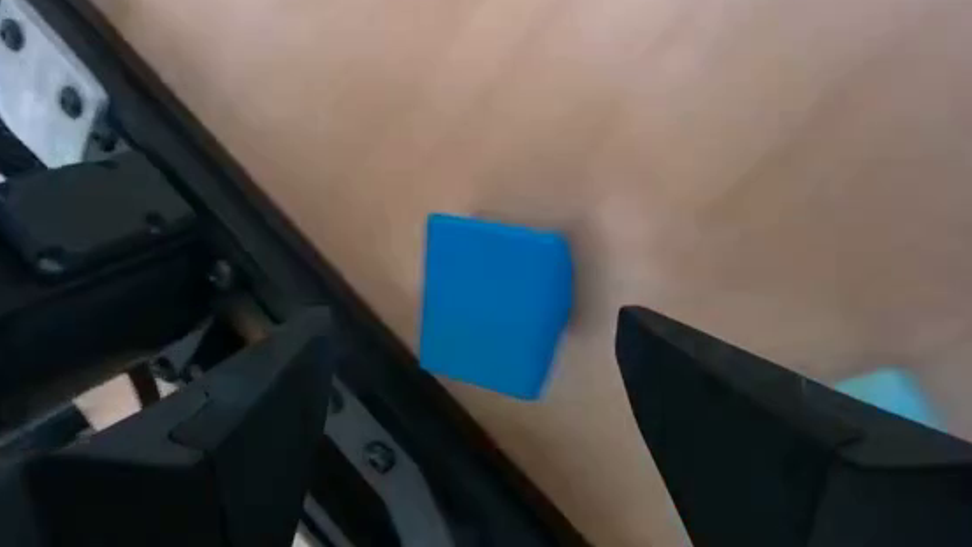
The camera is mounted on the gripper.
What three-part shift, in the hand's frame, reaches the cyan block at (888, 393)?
right: 3.1 inches / down: 0.4 inches / back: 0.2 inches

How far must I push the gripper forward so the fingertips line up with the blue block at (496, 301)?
~0.7 inches

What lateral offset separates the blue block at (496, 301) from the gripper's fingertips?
right: 0.3 inches

